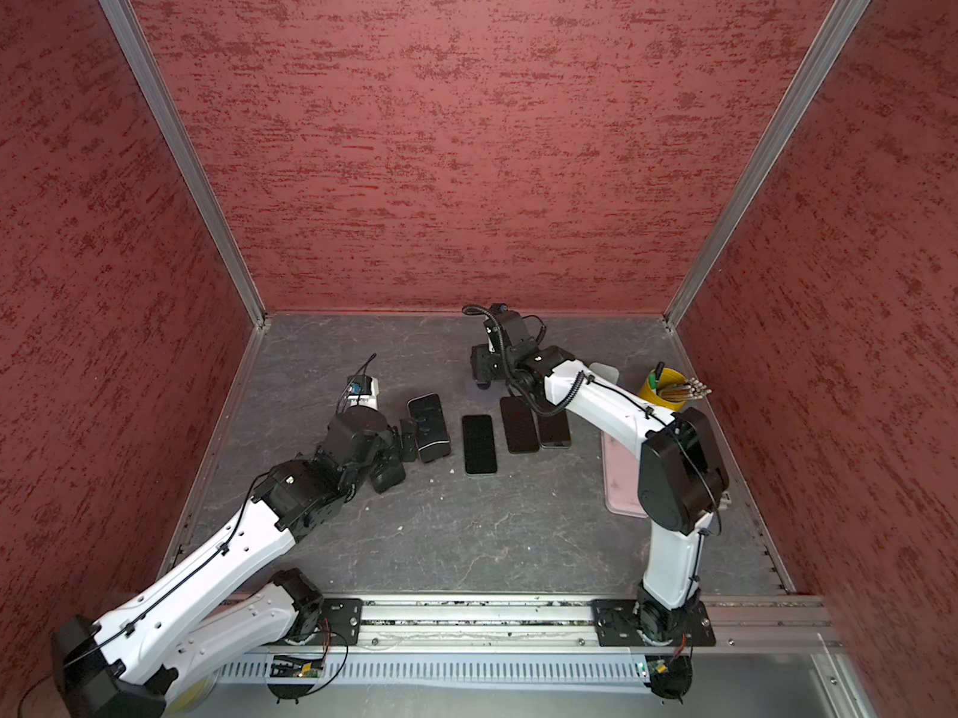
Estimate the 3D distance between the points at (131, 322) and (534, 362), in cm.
70.6
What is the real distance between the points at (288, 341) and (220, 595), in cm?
80.1
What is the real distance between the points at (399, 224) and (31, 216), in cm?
64.3
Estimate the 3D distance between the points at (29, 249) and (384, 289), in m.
0.728
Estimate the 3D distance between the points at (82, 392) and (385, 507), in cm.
55.0
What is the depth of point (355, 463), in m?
0.554
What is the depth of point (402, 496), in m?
0.903
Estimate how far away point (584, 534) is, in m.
0.861
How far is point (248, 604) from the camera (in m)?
0.596
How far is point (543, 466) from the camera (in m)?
0.948
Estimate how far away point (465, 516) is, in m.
0.879
